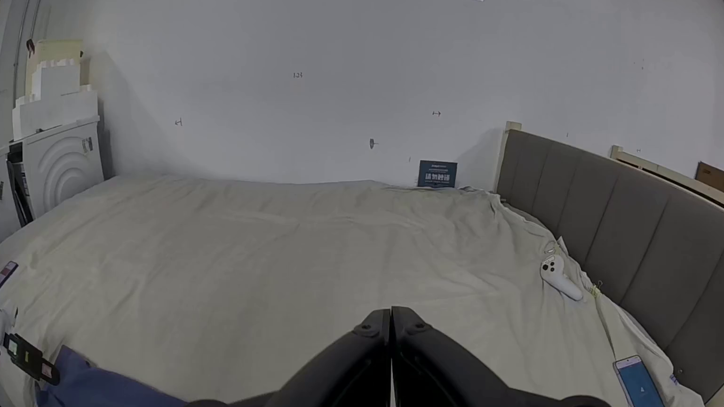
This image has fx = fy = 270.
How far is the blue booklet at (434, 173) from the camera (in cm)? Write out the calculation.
True size ≈ 17.9 cm
Edge pixels: (418, 173), (456, 175)
Apparent size = sqrt((456 - 418)^2 + (175 - 173)^2) = 38 px
Depth = focal length * true size / apparent size = 270 * 17.9 / 38 = 127.2 cm
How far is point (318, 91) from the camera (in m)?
1.04
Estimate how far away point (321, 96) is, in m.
1.05
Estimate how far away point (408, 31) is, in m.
0.99
